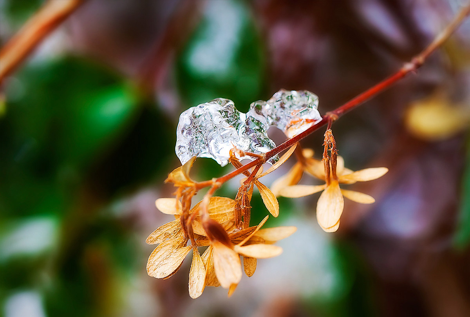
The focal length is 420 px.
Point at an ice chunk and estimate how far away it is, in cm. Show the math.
Location: (243, 127)
Edges: (176, 141), (316, 107)
Span in pixels = √((316 − 176)² + (141 − 107)²) = 144 px
Real span ≈ 3.0 cm
Depth = focal length × real span / span in pixels = 420 × 3.0 / 144 = 8.8 cm
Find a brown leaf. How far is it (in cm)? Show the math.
Location: (329, 206)
Edges: (325, 230), (335, 180)
Span in pixels = √((335 − 325)² + (230 − 180)²) = 51 px
Real span ≈ 1.1 cm
Depth = focal length × real span / span in pixels = 420 × 1.1 / 51 = 9.1 cm
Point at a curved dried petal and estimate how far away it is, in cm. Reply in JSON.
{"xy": [226, 265], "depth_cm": 7.7}
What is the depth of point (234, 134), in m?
0.087
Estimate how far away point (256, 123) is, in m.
0.090
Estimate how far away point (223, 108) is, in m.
0.087
